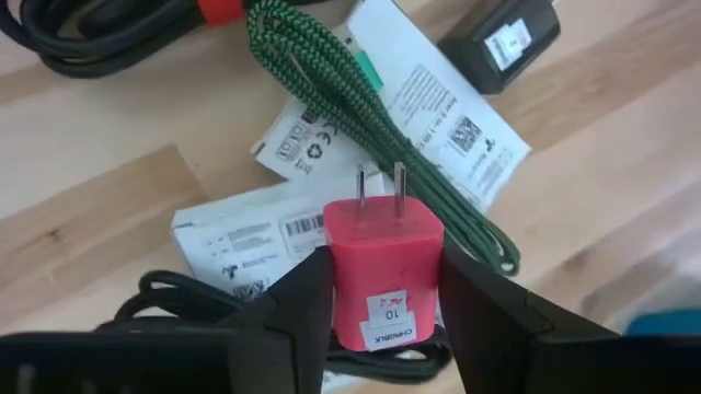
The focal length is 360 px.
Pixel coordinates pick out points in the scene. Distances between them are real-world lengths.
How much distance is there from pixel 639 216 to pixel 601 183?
54 millimetres

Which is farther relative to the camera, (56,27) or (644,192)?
(644,192)

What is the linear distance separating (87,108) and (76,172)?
25mm

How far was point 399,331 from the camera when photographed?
0.346 ft

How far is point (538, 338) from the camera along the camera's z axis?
0.188 feet

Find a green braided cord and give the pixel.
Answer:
(351, 120)

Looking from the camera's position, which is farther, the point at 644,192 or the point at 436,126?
the point at 644,192

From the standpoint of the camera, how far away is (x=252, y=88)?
0.491 ft

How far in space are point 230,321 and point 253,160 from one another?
0.106m

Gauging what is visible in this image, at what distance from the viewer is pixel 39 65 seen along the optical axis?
0.125 metres

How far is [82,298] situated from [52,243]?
0.027 meters

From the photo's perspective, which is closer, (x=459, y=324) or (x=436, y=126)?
(x=459, y=324)

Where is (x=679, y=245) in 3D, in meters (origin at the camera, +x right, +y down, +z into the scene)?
(0.265, 0.038, 0.285)

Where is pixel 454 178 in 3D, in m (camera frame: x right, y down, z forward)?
(0.050, -0.010, 0.175)

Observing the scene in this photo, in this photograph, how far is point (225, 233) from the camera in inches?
5.40

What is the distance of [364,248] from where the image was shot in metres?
0.094

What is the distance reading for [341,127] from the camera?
0.457 ft

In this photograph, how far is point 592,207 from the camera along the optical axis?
0.239 m
